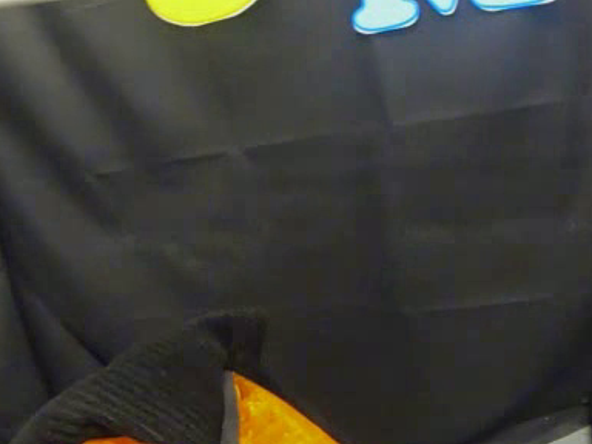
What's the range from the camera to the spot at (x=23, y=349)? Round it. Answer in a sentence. Relative to the camera, the spot at (x=23, y=349) sits at a depth of 86 centimeters.
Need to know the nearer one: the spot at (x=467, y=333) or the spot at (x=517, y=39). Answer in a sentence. Out of the spot at (x=467, y=333) and the spot at (x=517, y=39), closest to the camera is the spot at (x=517, y=39).
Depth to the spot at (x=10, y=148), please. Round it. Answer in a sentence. The distance from the camera to the spot at (x=10, y=148) is 81 centimeters.
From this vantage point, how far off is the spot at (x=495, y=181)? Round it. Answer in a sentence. The range from the camera to the spot at (x=495, y=181) is 68 centimeters.
